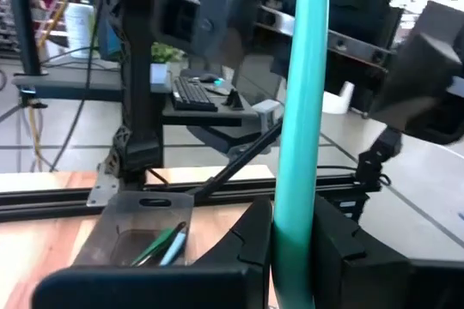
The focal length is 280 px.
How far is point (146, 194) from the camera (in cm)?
50.2
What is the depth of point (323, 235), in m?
0.073
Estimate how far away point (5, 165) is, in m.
2.166
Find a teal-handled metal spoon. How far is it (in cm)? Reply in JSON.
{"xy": [300, 136], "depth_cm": 7.7}
